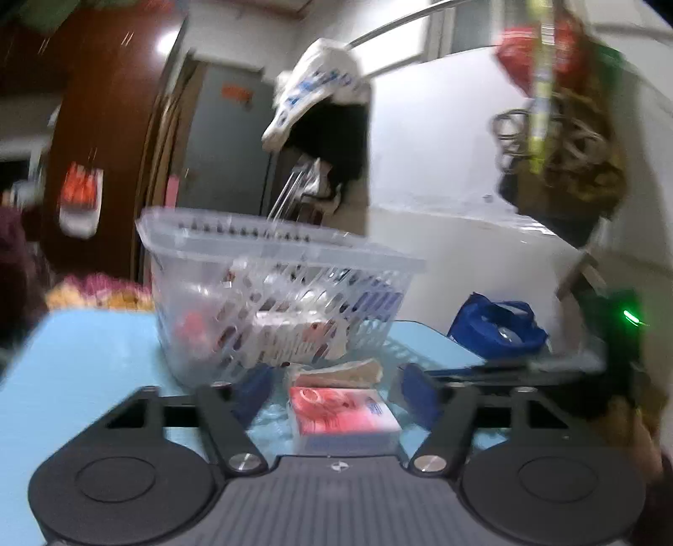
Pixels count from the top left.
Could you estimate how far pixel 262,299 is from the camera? Roughly 0.232 m
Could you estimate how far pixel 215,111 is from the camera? Roughly 2.113 m
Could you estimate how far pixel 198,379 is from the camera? Roughly 0.232 m
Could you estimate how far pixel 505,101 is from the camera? Roughly 0.732 m
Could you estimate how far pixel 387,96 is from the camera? Roughly 1.215 m
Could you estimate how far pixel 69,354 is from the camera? Roughly 0.209 m
